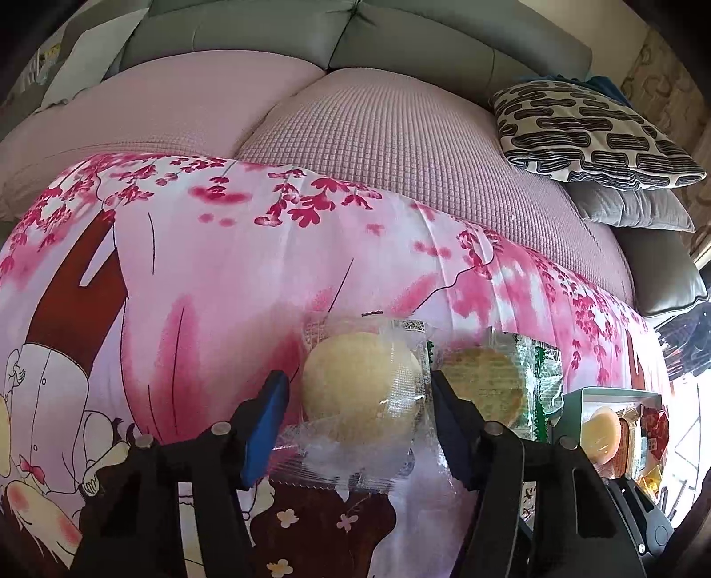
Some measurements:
> Depth check: is the pink blossom-print cloth at (231, 275) in front of point (210, 355) from the camera's point of view?
no
> Give me the depth of the box at (578, 395). Roughly is fine.
140 mm
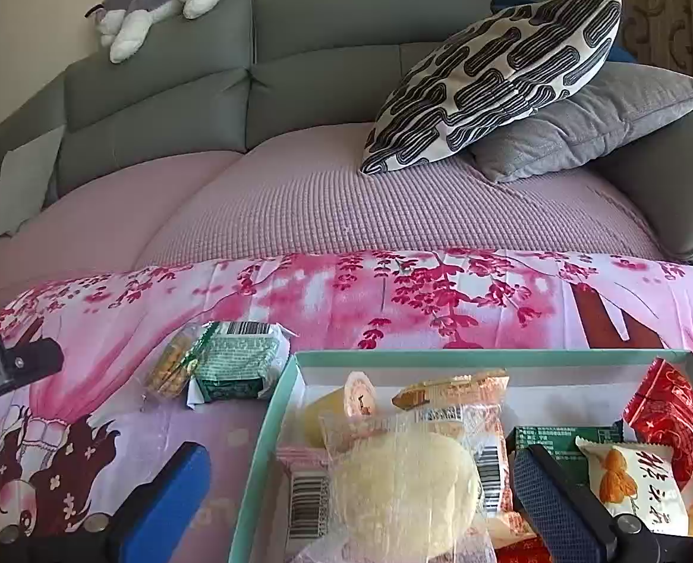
> Depth check: is the teal box at (257, 489) in front of point (313, 101) from the camera's point of view?
yes
> Give me the depth of point (374, 353). Roughly is fine.
216 mm
